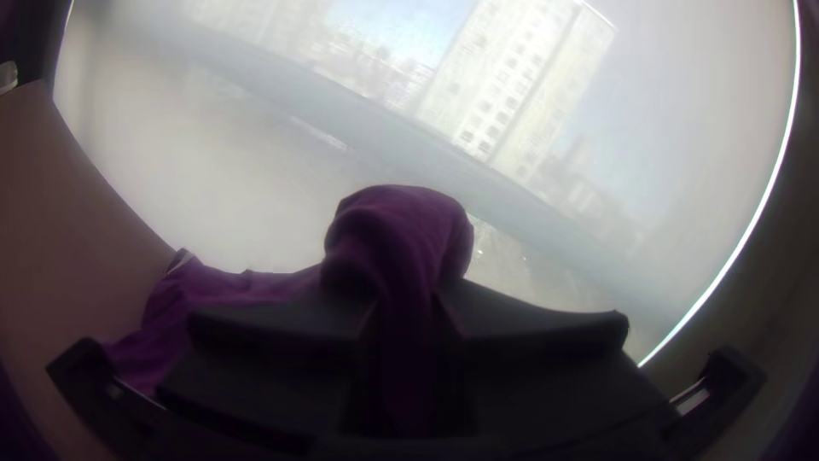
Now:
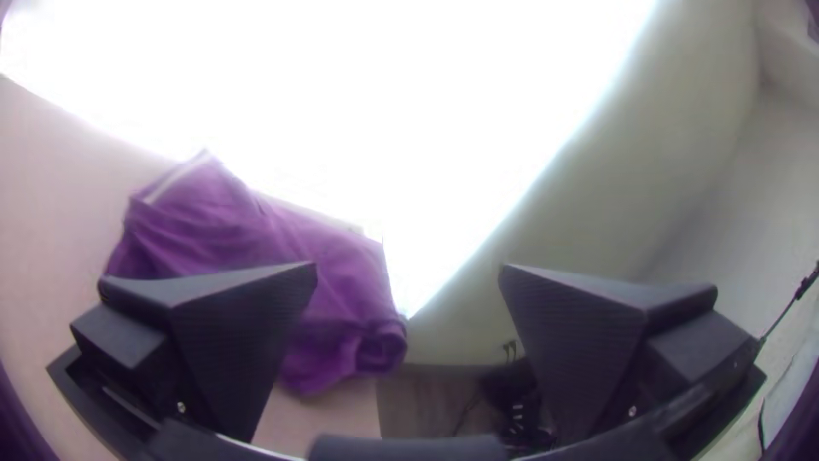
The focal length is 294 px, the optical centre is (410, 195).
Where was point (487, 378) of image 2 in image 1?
out of view
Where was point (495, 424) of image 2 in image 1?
out of view
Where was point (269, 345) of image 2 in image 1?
on the gripper
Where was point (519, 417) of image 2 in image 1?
out of view
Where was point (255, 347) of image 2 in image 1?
on the gripper
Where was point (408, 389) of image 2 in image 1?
out of view
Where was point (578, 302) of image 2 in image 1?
on the gripper
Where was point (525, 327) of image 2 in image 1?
on the gripper
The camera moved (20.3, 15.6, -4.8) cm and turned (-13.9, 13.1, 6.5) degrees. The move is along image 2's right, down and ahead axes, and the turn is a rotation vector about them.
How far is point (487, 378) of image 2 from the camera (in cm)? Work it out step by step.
In image 1: out of view, so can't triangulate
Depth ≈ 116.4 cm
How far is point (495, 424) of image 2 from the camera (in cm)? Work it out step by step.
In image 1: out of view, so can't triangulate
Depth ≈ 99.7 cm
